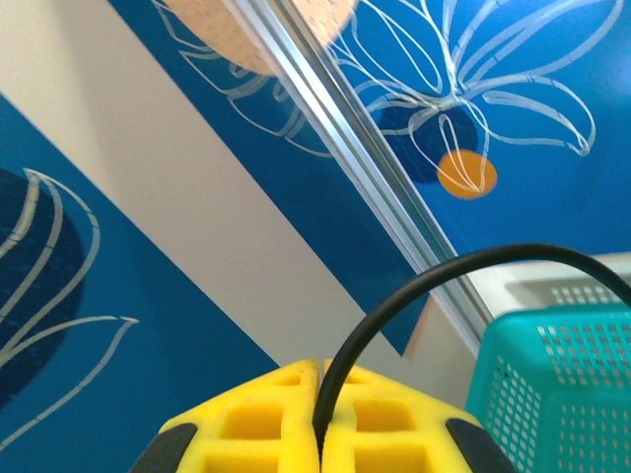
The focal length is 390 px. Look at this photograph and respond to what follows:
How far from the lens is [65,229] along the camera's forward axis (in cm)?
25.5

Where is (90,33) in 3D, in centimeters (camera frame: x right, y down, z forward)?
(-16.7, -15.0, 28.4)

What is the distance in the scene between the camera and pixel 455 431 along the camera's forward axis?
61 millimetres

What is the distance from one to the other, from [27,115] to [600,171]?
17.68 inches

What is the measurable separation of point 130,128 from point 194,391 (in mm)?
205

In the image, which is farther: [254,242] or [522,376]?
[522,376]

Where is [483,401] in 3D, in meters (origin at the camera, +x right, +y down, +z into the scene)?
(0.166, 0.165, 0.382)

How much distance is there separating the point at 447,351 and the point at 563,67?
0.355m

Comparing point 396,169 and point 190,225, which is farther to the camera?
point 396,169

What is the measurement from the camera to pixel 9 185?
239 mm

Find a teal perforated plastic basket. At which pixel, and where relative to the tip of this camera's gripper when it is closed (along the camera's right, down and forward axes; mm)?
(562, 394), offset (273, 142, 335)

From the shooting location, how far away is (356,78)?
39.6 cm

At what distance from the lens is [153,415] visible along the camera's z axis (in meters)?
0.271

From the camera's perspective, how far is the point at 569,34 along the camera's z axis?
0.284 meters

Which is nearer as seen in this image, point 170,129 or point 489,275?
point 170,129

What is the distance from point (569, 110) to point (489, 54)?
3.18 inches

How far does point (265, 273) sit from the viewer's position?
1.144ft

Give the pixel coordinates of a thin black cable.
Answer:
(424, 285)

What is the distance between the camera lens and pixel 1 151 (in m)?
0.239
